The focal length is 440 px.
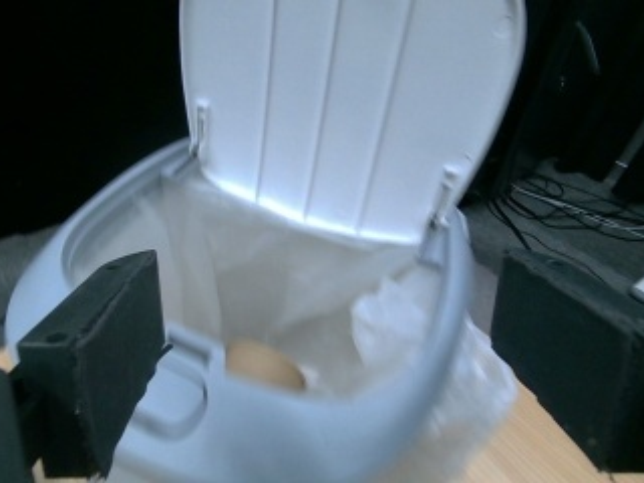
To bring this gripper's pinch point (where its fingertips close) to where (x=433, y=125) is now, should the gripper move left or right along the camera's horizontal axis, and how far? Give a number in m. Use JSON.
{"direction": "right", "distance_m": 0.053}

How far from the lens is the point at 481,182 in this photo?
1679 millimetres

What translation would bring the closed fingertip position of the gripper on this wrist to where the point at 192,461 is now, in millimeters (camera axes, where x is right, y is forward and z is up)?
(-40, 17, -61)

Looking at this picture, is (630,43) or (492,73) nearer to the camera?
(492,73)

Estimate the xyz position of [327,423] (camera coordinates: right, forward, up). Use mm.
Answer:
(1, 142, -59)

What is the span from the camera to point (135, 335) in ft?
0.24

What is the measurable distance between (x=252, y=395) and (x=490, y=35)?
172 millimetres

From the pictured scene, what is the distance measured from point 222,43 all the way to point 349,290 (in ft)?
0.54

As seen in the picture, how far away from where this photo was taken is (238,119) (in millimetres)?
247

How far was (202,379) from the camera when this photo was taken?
5.91 inches

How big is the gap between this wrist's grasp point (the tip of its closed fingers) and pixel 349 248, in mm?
150

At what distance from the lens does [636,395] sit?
6.4cm

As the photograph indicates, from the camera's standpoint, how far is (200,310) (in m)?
0.31

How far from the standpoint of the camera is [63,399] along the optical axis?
5.8 cm

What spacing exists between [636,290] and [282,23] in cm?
169.7

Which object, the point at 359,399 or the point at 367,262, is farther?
the point at 367,262

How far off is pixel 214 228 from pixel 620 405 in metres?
0.24

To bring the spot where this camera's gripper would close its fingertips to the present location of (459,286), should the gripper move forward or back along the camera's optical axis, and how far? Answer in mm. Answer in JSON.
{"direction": "forward", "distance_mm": 94}

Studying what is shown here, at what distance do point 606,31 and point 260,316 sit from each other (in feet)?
5.82

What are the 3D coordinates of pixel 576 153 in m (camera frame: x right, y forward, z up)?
(1.133, 2.034, 0.392)

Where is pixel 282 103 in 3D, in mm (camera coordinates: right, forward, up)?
(-21, 235, 74)

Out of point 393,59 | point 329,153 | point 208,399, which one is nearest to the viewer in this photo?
point 208,399

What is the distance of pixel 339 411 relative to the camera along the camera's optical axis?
14.5 centimetres

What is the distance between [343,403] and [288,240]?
14.2 cm

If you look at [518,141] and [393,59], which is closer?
[393,59]

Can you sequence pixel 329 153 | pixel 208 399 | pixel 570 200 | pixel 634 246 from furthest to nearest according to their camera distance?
pixel 570 200, pixel 634 246, pixel 329 153, pixel 208 399

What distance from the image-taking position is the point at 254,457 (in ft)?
0.43
